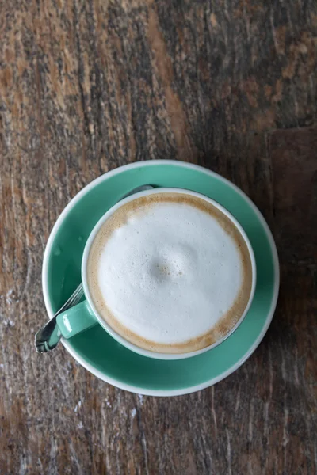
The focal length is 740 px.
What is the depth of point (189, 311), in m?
0.430
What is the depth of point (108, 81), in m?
0.523
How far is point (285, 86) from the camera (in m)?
0.517
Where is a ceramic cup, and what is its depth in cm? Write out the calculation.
Position in the image: (90, 313)
Endpoints: (60, 330), (242, 229)
Size in the image = sqrt((242 - 60)^2 + (330 - 229)^2) = 208 px
Actual size ≈ 12.5 cm
Depth = focal length * actual size / size in the image = 740 * 12.5 / 208 = 44.5 cm
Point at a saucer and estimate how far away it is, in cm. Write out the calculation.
Position in the image: (99, 339)
Endpoints: (107, 172), (207, 386)
Size in the image = sqrt((207 - 107)^2 + (386 - 172)^2) = 236 px
Actual size ≈ 15.0 cm
Depth = focal length * actual size / size in the image = 740 * 15.0 / 236 = 47.0 cm
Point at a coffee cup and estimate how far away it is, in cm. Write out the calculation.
Position in the image: (165, 275)
Endpoints: (57, 317), (249, 245)
Size in the image = sqrt((249 - 57)^2 + (317 - 245)^2) = 205 px
Actual size ≈ 12.0 cm
Depth = focal length * actual size / size in the image = 740 * 12.0 / 205 = 43.3 cm
